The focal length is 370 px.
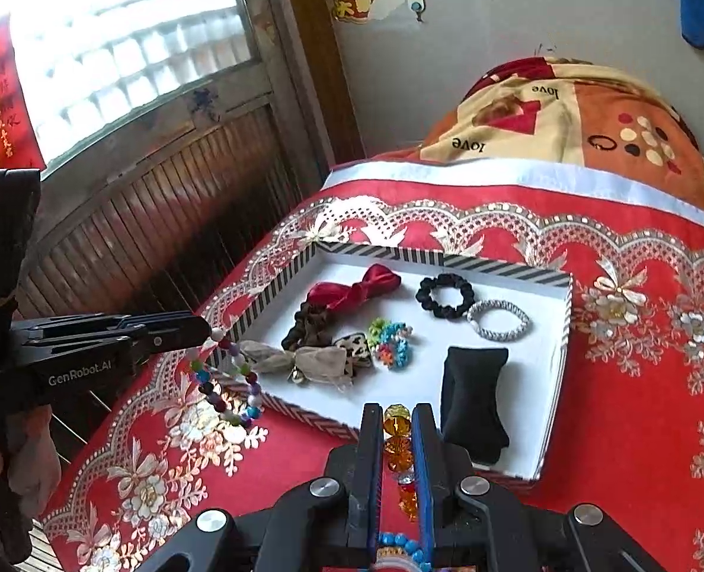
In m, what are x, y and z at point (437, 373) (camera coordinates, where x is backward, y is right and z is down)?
(-0.318, 0.076, 0.078)

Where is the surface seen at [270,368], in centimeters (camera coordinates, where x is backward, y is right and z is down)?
(-35.2, -8.2, 8.1)

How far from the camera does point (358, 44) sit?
748 millimetres

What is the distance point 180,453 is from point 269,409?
0.362 feet

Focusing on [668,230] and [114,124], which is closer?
[668,230]

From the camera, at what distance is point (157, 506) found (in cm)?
27.1

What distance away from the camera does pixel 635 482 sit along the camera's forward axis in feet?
0.599

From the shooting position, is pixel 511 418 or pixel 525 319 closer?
pixel 511 418

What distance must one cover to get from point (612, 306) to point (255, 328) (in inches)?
15.77

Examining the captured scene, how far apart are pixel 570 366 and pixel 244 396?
0.319 metres

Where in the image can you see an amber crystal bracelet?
(399, 438)

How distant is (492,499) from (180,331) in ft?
0.587

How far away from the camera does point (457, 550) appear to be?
58 millimetres

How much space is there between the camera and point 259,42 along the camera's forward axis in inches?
25.18

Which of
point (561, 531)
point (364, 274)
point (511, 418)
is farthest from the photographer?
point (364, 274)

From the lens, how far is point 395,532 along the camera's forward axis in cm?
21.6

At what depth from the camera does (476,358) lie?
11.10 inches

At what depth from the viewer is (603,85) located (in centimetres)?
49.7
